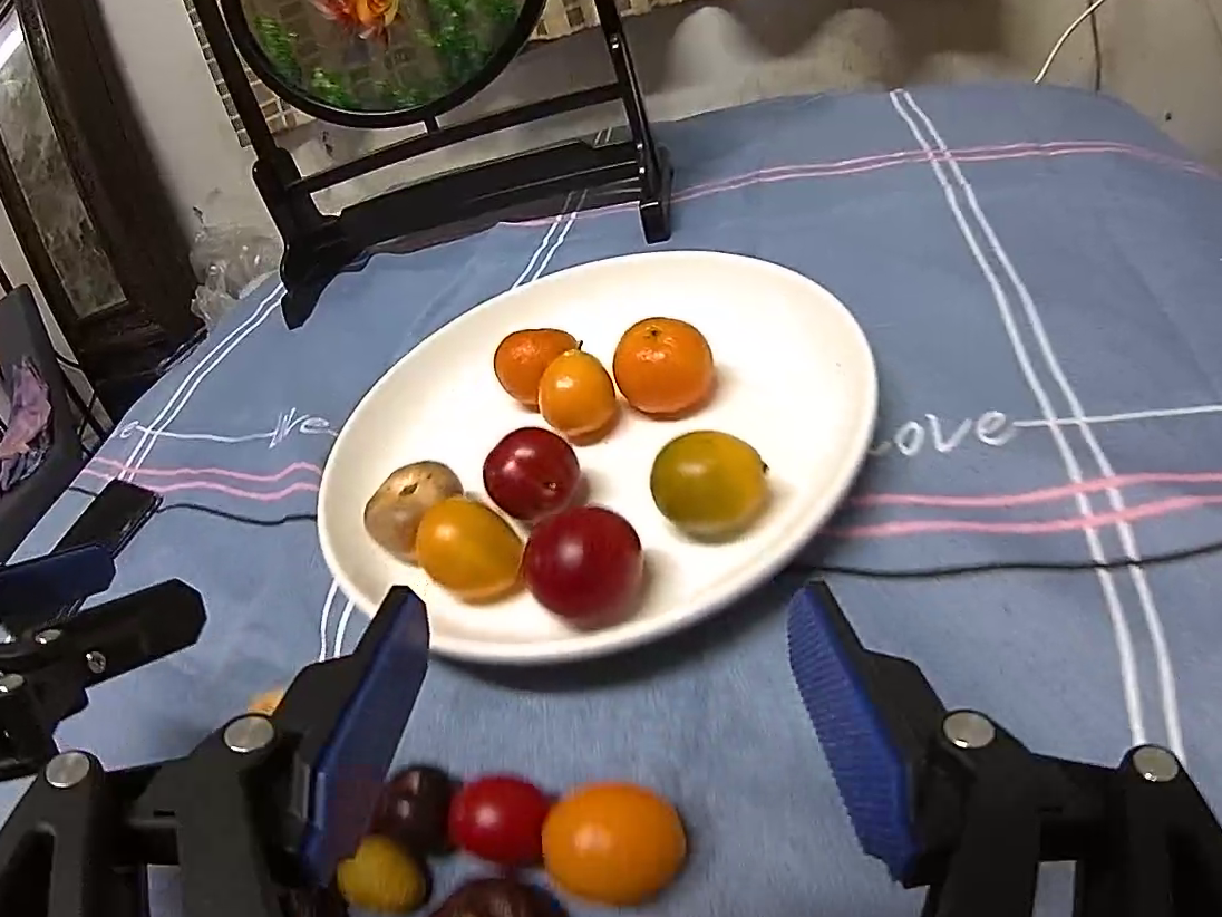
Do you know how wide the small orange fruit at (662, 365) is? Roughly is fine.
45 mm
Figure out whether the small orange fruit at (662, 365) or the dark red fruit at (495, 813) is nearer the camera.
the dark red fruit
Estimate the real-world distance between the white plate at (792, 360) and the small orange fruit at (662, 365). Roughly is fine.
62 mm
